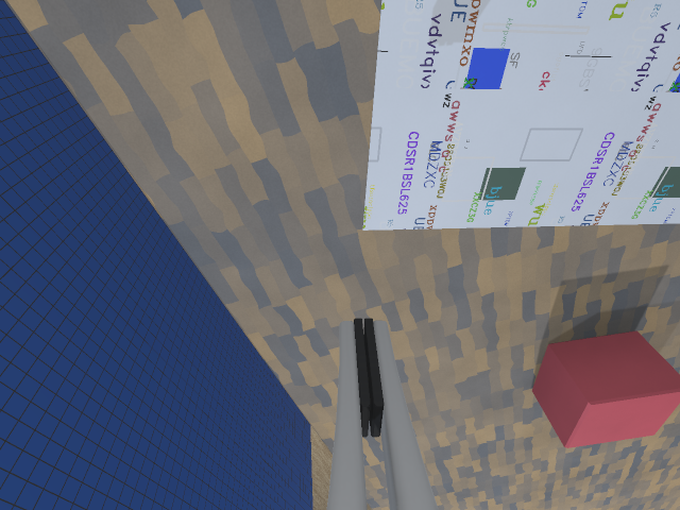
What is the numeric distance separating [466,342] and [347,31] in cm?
19.6

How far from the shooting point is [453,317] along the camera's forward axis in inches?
8.94

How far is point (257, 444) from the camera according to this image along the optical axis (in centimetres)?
72.1

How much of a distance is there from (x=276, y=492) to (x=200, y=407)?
0.303m

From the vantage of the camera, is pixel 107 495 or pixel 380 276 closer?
pixel 380 276

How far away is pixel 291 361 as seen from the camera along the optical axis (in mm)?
238

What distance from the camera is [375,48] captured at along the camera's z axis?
5.34 inches

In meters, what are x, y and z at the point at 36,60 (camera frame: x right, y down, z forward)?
(-0.382, -0.246, 0.462)

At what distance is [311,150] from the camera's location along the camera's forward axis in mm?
156

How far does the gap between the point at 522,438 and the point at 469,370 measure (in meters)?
0.131

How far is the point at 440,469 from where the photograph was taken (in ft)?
1.163

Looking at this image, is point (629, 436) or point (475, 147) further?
point (629, 436)

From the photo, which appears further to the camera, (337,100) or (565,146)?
(565,146)

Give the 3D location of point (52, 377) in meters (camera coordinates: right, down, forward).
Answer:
(-0.281, 0.120, 0.358)

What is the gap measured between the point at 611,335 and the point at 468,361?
0.098 meters

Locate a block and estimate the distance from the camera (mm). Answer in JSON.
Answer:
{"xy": [606, 389], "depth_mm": 221}

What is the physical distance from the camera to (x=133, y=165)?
0.153m

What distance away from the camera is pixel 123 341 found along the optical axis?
1.515ft
